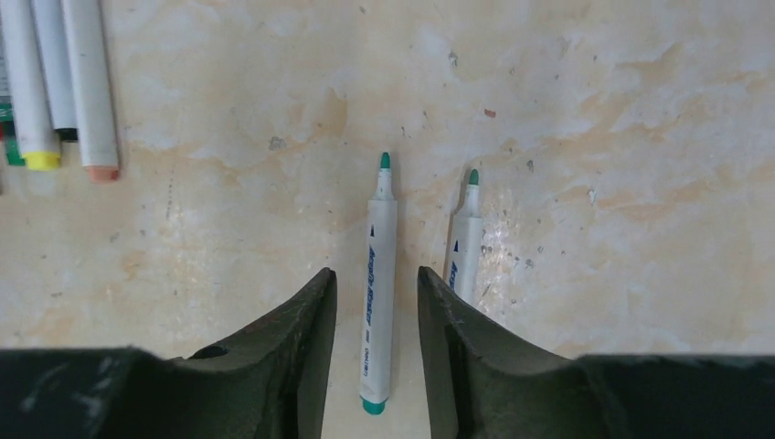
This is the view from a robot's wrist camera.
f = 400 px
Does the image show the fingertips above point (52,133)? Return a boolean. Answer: false
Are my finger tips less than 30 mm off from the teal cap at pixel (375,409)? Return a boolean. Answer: false
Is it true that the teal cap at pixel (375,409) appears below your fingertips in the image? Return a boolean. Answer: true
